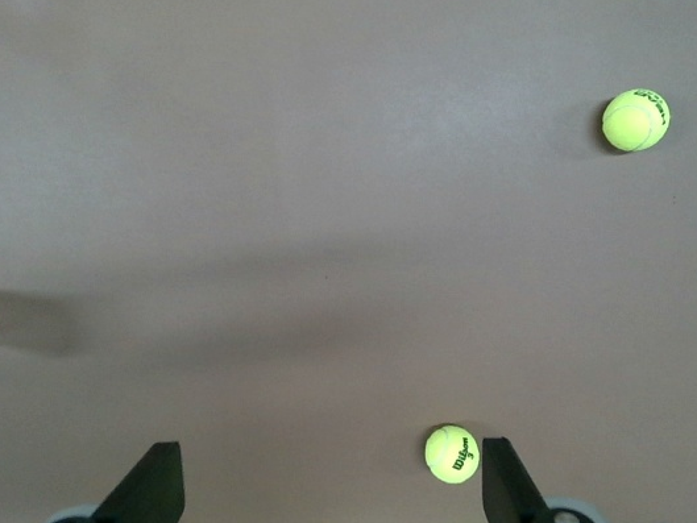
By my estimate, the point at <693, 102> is 22.5 inches from the camera.
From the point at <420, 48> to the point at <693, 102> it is 12.7 inches.
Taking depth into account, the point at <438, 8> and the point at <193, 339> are 20.0 inches apart.
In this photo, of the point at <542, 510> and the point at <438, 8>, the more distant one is the point at <438, 8>.
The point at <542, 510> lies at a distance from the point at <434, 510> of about 25.9 inches.
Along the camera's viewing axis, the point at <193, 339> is 26.7 inches out.
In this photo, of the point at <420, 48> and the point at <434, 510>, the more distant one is the point at <434, 510>.
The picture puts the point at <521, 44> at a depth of 22.7 inches.
